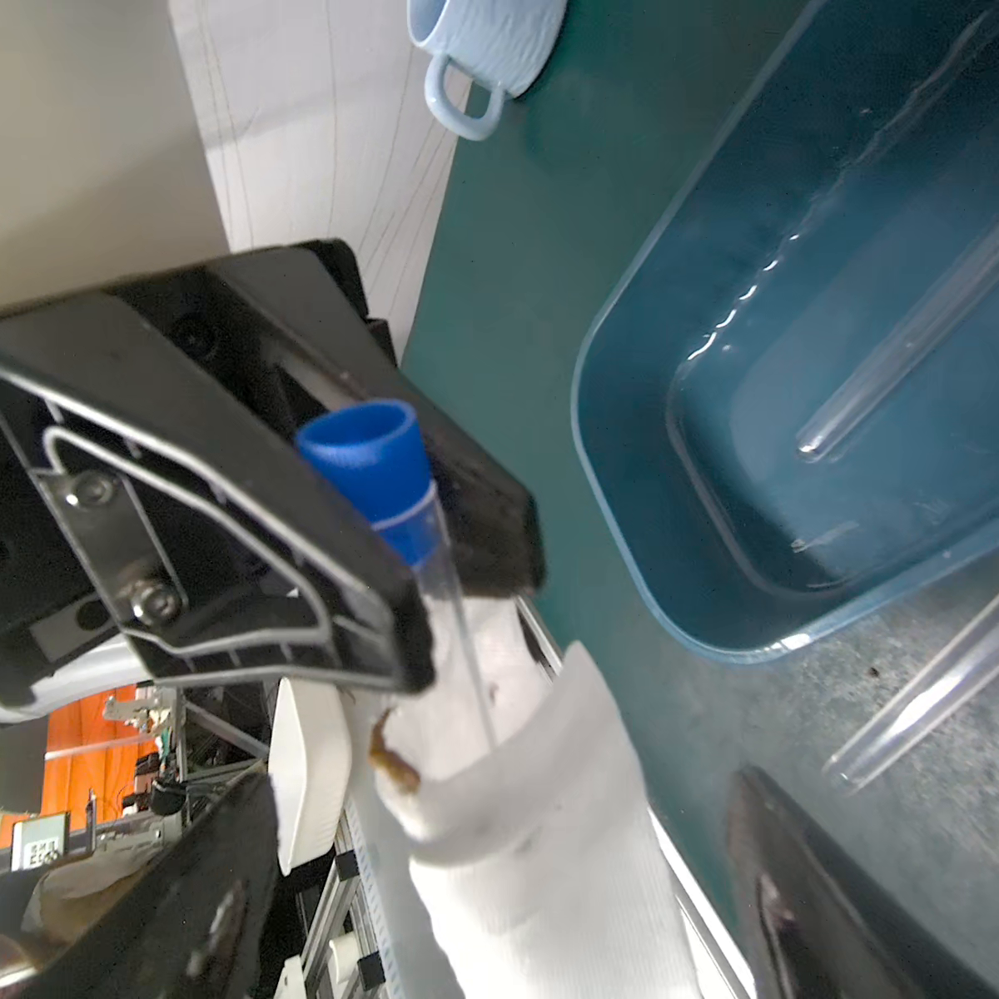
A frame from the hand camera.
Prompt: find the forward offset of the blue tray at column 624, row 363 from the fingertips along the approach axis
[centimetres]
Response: 21.8

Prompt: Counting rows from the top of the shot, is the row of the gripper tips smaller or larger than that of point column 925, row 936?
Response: smaller

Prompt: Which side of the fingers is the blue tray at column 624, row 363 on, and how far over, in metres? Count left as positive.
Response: -0.061

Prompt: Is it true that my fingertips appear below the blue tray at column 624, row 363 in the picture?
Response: yes

